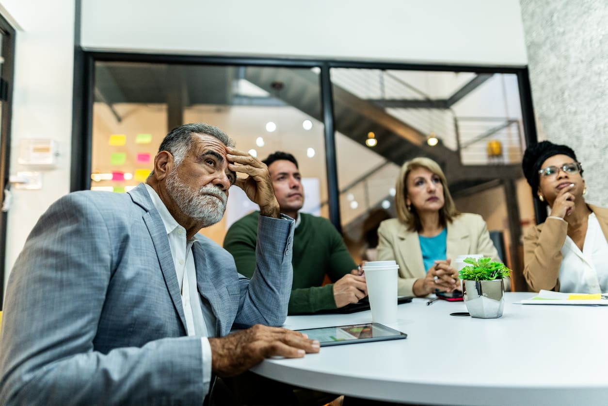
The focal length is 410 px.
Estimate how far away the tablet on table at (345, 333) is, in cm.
89.5
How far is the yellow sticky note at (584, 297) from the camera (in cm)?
126.2
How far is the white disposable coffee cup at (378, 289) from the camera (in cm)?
109.1
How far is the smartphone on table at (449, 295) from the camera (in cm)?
157.1
